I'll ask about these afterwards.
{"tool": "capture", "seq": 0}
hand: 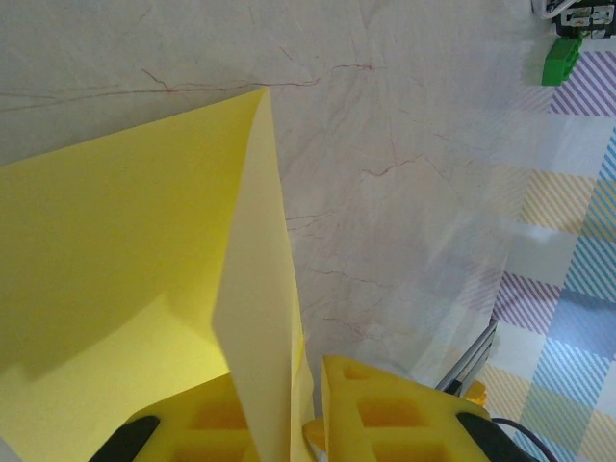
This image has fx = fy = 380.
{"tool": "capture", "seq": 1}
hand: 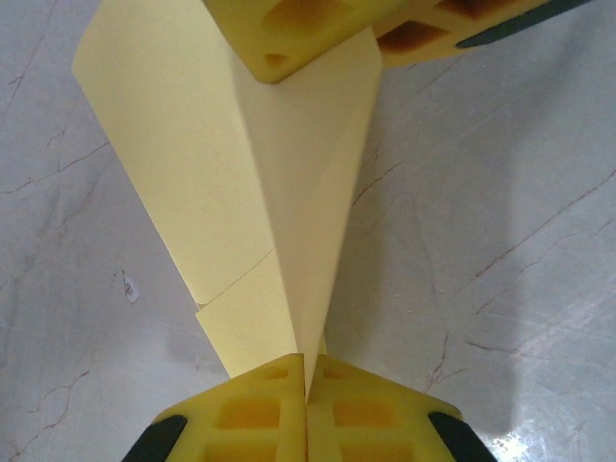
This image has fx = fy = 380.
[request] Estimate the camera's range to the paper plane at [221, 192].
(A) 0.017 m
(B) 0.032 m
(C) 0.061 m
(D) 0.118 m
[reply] D
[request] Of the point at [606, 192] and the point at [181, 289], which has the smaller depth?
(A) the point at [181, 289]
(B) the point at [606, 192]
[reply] B
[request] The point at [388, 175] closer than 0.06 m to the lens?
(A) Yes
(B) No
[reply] B
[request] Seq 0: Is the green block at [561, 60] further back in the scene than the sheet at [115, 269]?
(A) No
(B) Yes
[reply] B
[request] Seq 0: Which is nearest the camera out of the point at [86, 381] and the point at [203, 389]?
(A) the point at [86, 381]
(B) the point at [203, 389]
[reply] B
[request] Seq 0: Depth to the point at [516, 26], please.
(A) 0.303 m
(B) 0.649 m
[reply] A
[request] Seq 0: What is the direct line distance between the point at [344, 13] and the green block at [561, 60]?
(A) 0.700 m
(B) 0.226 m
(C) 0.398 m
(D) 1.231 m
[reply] C
